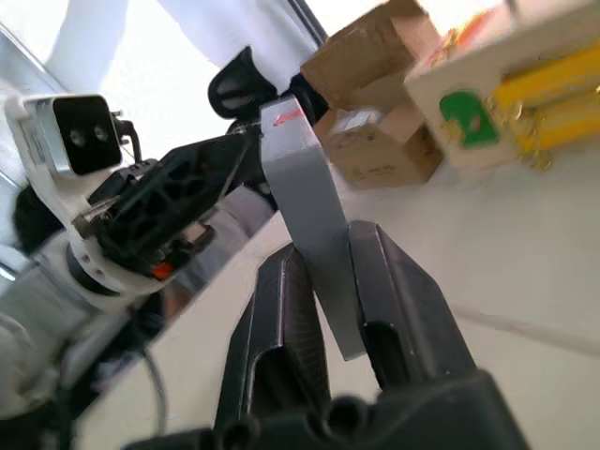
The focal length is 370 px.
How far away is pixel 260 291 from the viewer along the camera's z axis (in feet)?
0.259

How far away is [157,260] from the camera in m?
0.178

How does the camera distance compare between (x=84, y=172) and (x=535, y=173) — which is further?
(x=535, y=173)

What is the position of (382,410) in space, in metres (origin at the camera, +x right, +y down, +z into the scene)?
(0.010, 0.022, 0.043)

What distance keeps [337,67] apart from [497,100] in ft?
1.004

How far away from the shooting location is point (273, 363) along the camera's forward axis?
0.207 feet

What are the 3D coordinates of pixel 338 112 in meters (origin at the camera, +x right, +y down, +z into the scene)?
(0.061, -0.173, 0.580)

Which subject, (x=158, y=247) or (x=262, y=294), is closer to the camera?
(x=262, y=294)

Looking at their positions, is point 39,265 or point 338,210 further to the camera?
point 39,265

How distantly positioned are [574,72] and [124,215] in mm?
317

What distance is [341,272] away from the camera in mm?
95

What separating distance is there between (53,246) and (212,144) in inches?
4.98

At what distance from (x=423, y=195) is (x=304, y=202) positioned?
0.393 metres

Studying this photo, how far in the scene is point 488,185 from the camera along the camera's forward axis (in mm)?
405

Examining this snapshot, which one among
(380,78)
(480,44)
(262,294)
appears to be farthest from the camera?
(380,78)

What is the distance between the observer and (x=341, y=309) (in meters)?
0.100

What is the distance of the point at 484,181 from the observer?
0.413 metres

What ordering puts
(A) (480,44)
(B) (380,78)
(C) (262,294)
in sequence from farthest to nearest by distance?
(B) (380,78) → (A) (480,44) → (C) (262,294)

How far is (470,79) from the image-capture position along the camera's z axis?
0.338 metres

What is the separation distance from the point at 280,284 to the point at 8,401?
0.232 m

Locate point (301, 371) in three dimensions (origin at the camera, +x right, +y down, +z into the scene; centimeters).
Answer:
(0.0, 2.6, 6.4)

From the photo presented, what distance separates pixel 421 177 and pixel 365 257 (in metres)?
0.411

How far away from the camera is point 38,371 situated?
21.8 cm
